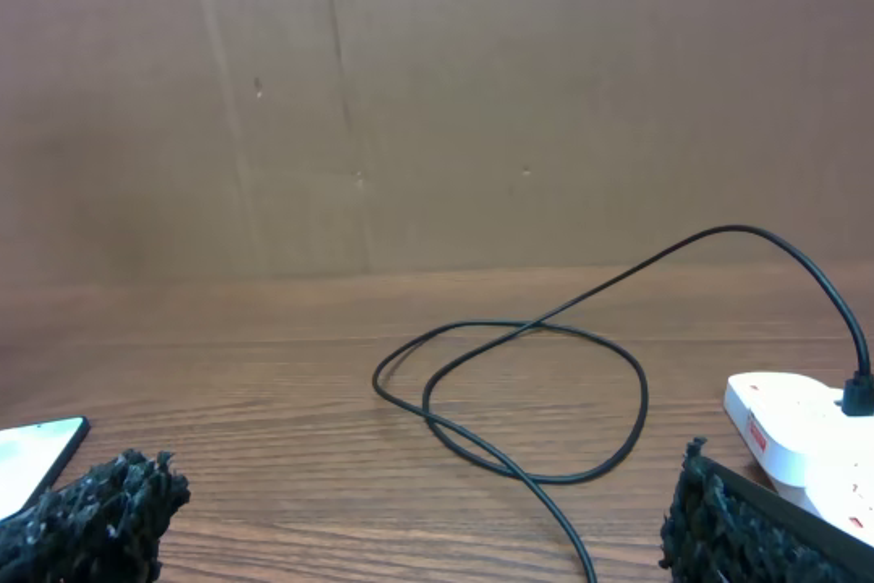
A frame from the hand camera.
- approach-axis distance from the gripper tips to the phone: 21 cm
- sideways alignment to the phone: left by 30 cm
